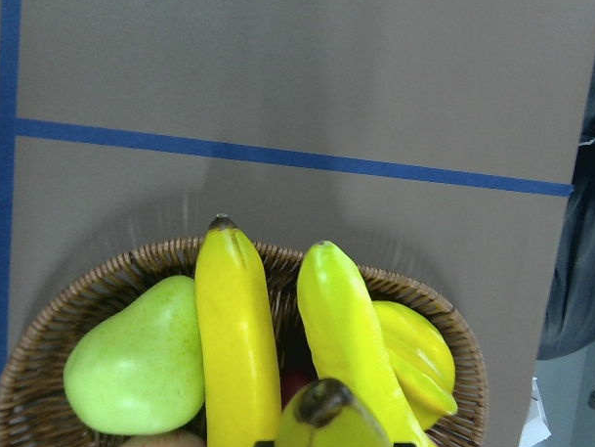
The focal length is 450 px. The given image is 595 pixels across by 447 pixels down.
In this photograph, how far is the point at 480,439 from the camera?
329mm

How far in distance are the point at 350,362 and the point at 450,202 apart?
0.17m

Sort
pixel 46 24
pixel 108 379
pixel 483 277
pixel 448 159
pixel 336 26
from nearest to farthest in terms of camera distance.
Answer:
pixel 108 379, pixel 46 24, pixel 336 26, pixel 448 159, pixel 483 277

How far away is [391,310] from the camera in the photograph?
29.4 cm

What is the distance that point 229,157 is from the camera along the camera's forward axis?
0.960ft

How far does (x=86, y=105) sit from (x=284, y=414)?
0.718 ft

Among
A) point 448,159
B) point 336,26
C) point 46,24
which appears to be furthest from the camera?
point 448,159

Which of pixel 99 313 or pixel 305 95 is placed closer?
pixel 99 313

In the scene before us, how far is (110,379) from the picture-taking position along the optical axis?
224 mm

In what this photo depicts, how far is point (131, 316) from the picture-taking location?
0.24 m

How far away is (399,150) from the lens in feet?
1.06

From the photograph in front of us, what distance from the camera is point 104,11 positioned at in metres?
0.26

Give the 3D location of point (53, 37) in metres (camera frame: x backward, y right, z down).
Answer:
(-0.256, -0.140, -0.107)

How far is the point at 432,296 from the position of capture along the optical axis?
0.30 metres

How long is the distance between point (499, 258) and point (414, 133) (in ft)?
0.41

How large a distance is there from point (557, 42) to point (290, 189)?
0.23m

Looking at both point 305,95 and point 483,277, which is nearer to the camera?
point 305,95

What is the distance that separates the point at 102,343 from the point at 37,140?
0.413ft

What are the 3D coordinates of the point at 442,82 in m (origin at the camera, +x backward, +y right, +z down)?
(-0.323, 0.104, -0.101)

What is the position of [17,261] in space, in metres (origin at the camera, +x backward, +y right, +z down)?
(-0.269, -0.168, 0.023)

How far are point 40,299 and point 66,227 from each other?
48 millimetres

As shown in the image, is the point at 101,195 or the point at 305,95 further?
the point at 305,95

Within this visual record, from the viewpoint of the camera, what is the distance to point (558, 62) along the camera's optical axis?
0.34m
